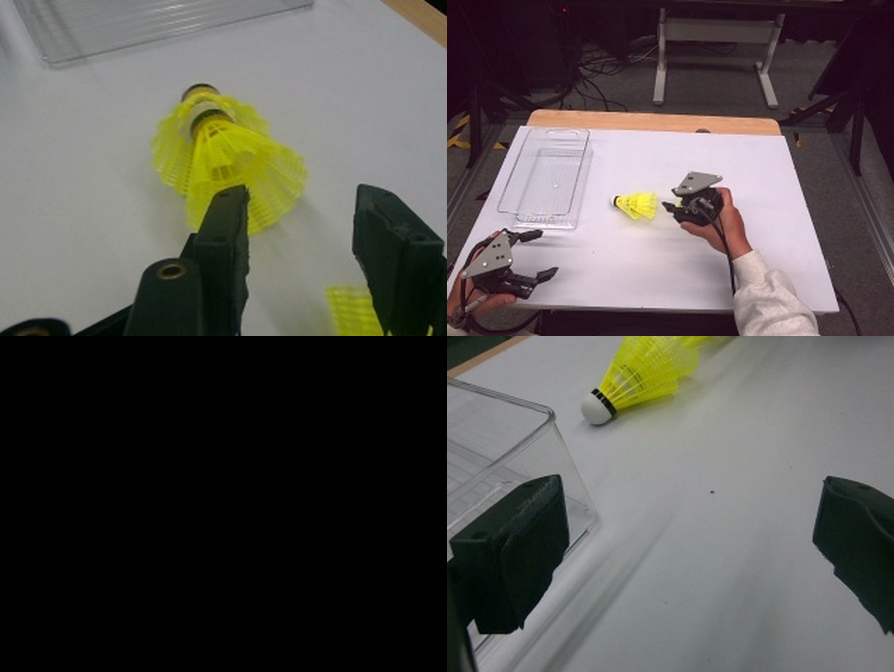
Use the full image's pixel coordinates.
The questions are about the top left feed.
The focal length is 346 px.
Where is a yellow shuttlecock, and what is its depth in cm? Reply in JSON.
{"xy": [227, 156], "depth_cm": 18.1}
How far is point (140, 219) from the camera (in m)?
0.192
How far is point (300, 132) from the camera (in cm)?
24.8
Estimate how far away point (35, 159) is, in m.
0.203
